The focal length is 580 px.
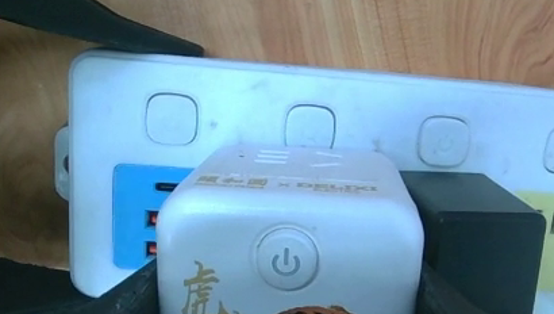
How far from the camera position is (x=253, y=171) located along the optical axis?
14.2 cm

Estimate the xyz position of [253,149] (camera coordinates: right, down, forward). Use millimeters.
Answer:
(-6, -2, 169)

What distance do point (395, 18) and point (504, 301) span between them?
0.348 ft

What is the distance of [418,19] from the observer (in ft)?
0.666

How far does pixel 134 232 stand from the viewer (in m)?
0.182

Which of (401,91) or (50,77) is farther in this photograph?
(50,77)

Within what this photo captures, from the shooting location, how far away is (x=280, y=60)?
8.05 inches

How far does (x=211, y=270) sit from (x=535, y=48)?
0.150 meters

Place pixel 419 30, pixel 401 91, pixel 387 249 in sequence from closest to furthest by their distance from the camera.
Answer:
pixel 387 249 → pixel 401 91 → pixel 419 30

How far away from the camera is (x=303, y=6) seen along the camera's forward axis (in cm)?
20.1

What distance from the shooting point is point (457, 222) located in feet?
0.448

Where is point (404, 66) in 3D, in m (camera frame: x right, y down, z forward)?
(0.045, -0.032, 0.206)

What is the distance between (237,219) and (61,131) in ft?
0.343

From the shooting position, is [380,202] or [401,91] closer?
[380,202]

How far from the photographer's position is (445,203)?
145 mm

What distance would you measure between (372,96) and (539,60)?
7.4 centimetres

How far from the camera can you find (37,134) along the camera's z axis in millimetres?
207

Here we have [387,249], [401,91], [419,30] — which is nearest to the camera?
[387,249]

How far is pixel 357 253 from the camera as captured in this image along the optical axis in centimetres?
11.9

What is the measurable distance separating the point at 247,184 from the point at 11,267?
0.098 m

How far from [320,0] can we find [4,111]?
11.5 centimetres

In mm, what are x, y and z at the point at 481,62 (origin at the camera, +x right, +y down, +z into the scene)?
(73, -33, 206)
